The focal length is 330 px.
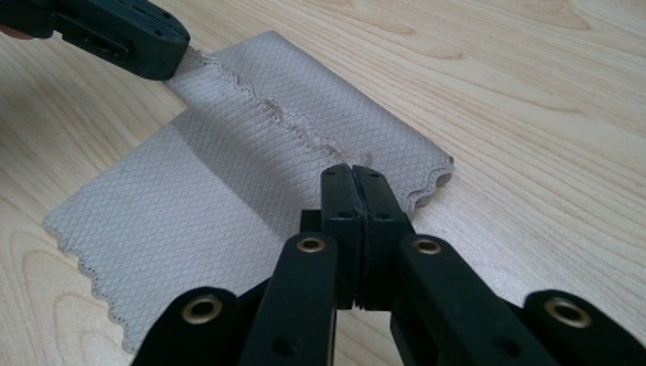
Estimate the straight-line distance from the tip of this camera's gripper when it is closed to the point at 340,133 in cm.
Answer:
3.9

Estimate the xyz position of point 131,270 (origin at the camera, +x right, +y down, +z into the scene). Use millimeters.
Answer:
(-84, 39, 144)

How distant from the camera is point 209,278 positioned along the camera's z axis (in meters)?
0.14

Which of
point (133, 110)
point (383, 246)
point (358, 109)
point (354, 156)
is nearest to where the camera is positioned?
point (383, 246)

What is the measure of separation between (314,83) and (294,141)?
6.5 centimetres

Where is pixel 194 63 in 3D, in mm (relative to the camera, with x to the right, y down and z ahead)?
(-56, -53, 145)

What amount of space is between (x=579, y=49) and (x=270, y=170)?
0.622ft

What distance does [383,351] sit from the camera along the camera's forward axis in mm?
124

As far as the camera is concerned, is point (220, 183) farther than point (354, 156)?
Yes

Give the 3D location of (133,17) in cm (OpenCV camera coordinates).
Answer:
(-7.1, -6.2, 12.4)

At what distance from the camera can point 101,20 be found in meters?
0.12

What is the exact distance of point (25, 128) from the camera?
7.34 inches

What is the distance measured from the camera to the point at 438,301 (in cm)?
5.5

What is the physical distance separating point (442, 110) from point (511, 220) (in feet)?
0.21

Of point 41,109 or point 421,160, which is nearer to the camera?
point 421,160

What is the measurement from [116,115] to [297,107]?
111mm

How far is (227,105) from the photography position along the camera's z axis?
0.12 meters

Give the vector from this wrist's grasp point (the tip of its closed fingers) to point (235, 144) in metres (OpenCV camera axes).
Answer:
(-0.042, -0.021, 0.012)

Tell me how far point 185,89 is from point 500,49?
0.562 feet

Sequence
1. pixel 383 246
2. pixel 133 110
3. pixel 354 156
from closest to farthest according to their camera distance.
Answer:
pixel 383 246
pixel 354 156
pixel 133 110

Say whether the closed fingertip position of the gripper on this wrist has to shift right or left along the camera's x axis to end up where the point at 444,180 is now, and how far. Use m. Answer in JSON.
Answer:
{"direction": "right", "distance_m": 0.046}

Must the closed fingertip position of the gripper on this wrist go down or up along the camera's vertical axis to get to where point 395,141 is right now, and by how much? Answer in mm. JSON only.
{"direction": "up", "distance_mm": 24}

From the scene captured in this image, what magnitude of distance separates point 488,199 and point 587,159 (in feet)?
0.17

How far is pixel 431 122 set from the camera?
0.17 meters

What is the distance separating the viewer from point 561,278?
131mm

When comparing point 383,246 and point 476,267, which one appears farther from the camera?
point 476,267

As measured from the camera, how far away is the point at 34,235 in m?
0.16
